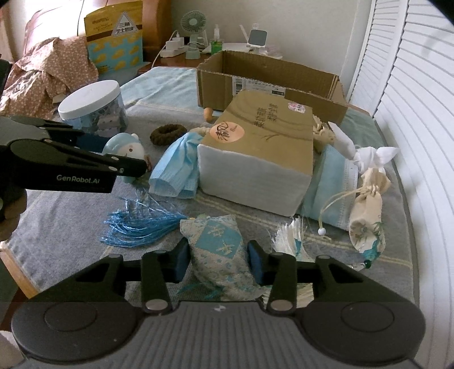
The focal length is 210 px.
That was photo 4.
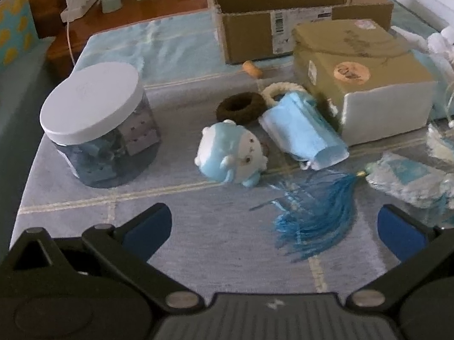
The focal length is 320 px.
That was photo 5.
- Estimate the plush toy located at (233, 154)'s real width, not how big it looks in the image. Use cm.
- around 5.5 cm
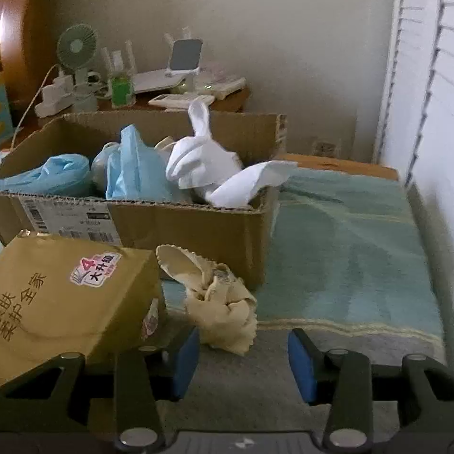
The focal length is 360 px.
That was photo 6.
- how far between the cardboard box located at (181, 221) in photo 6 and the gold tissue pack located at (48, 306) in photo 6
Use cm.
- around 8.6 cm
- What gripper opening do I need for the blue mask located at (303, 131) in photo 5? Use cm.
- around 4.2 cm
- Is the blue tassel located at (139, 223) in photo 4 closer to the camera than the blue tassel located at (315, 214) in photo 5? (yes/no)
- yes
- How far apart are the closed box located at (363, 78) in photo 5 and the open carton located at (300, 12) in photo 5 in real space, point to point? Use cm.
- around 14.4 cm
